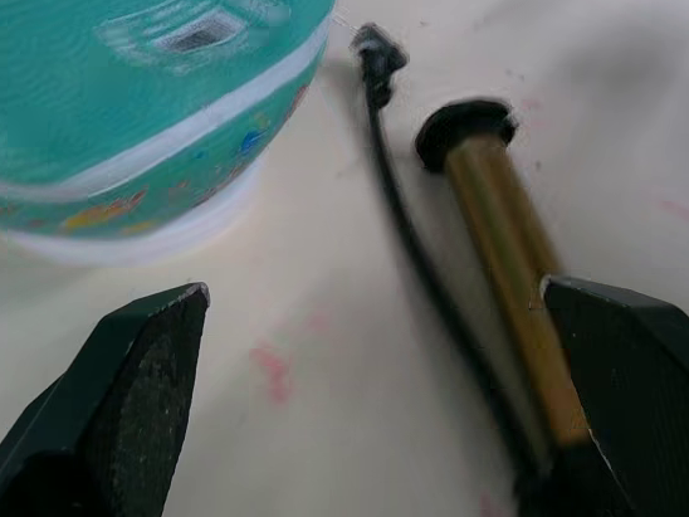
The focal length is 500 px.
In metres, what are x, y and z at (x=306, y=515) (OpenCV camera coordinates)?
(-0.010, 0.066, 0.127)

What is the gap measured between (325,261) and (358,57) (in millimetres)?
131

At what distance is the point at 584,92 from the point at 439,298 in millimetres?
176

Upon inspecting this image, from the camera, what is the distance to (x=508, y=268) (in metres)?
0.186

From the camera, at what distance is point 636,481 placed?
7.3 centimetres

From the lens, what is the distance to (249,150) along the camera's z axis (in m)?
0.168

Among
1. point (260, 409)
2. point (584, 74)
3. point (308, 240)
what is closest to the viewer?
point (260, 409)

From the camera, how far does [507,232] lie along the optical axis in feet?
0.635

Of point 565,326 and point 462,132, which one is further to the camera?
point 462,132

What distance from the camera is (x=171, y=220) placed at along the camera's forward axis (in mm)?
177

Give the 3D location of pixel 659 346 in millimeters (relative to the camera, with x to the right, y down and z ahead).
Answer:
(43, 12, 69)

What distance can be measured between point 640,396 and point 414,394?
0.289 ft

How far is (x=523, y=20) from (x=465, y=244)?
0.202 metres

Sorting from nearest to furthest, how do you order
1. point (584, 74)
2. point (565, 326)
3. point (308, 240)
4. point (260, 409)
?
point (565, 326), point (260, 409), point (308, 240), point (584, 74)

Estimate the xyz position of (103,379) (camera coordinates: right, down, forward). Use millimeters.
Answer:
(-30, 15, 61)

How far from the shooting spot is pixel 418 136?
225 mm

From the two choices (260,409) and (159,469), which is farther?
(260,409)

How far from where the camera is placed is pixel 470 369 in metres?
0.165

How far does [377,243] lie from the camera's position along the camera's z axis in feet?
0.624

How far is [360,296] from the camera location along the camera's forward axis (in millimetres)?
175

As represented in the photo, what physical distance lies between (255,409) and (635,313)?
105mm

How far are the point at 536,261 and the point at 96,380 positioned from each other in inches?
6.43

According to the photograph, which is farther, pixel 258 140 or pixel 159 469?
pixel 258 140
